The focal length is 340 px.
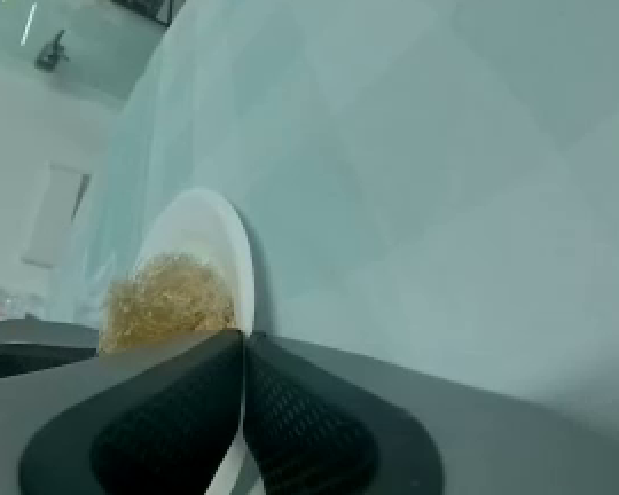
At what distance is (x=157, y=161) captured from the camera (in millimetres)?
259

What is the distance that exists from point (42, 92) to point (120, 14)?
0.783 m

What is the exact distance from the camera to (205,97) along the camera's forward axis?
210 millimetres

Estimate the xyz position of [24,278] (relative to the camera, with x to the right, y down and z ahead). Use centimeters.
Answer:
(-69.6, 11.8, 70.4)

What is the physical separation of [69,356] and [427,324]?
145mm

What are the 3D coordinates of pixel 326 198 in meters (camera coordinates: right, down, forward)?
(0.006, -0.016, 0.116)

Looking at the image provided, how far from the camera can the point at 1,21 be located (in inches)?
31.85

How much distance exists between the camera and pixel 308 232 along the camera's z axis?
12.0cm

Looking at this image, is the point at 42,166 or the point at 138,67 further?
the point at 138,67

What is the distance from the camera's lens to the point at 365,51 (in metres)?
0.109

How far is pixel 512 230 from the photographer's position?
2.87 inches

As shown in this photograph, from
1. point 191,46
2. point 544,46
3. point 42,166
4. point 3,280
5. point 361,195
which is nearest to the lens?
point 544,46

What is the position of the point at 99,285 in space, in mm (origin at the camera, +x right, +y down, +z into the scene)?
(-206, 47, 313)

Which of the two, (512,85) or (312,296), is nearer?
(512,85)

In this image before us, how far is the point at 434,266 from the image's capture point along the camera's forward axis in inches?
3.39

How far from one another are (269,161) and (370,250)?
6.6 cm

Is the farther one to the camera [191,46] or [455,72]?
[191,46]

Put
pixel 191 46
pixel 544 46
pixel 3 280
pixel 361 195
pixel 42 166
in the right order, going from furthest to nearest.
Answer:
pixel 42 166 → pixel 3 280 → pixel 191 46 → pixel 361 195 → pixel 544 46

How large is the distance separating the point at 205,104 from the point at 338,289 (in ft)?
0.545

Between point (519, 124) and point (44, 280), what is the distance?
3.229 feet

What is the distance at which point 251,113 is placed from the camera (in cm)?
16.2

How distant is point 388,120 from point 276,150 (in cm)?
5.6

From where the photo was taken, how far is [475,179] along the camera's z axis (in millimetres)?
80
